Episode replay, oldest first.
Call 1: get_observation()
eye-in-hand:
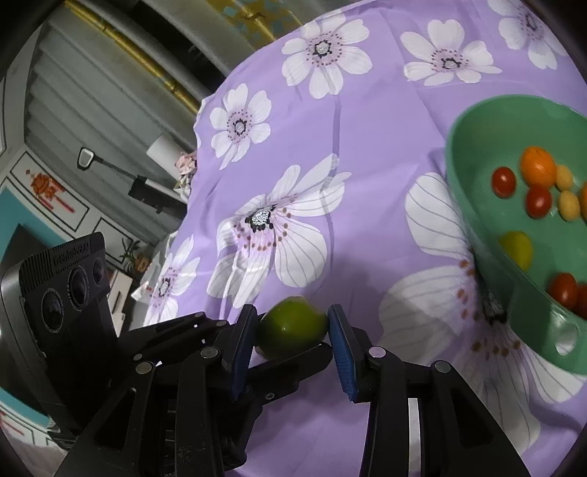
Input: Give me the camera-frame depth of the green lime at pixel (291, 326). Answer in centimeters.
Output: 10.5
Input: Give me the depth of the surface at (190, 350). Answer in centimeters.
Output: 12.5
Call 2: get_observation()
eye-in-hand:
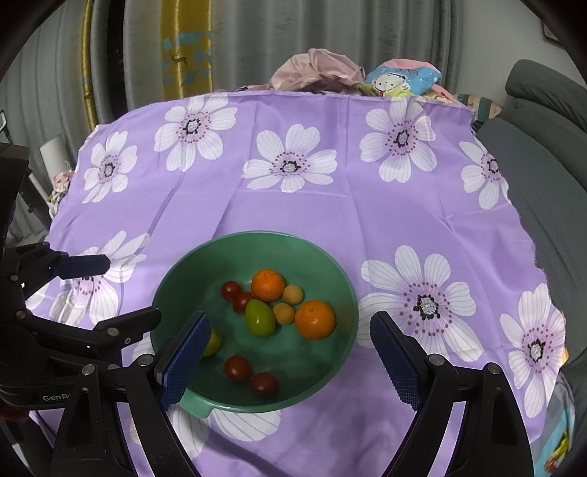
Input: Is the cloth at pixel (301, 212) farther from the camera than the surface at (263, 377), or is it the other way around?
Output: cloth at pixel (301, 212)
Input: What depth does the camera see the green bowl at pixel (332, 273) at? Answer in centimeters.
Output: 24.4
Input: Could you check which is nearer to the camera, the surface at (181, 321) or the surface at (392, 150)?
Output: surface at (181, 321)
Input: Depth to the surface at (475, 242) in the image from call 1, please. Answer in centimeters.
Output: 10.1
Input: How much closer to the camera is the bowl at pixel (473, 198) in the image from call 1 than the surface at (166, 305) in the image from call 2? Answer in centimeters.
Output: 7.3
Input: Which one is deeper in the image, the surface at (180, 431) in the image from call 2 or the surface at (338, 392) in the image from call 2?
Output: surface at (338, 392) in the image from call 2
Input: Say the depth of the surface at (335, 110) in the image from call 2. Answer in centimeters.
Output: 48.8
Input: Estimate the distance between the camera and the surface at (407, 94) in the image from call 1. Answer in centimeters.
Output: 28.6
